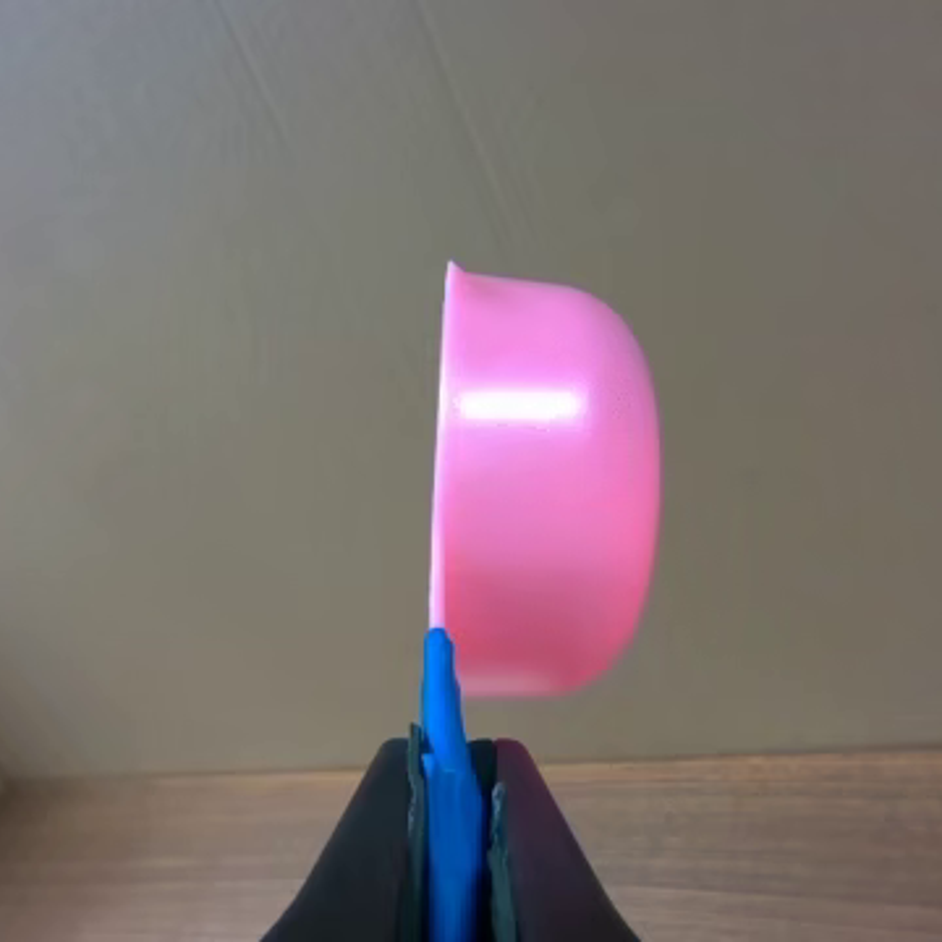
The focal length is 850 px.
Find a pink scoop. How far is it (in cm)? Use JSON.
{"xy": [545, 506], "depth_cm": 11.6}
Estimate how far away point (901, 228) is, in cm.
35.0
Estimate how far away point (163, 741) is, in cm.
78.5
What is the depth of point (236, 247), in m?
0.474
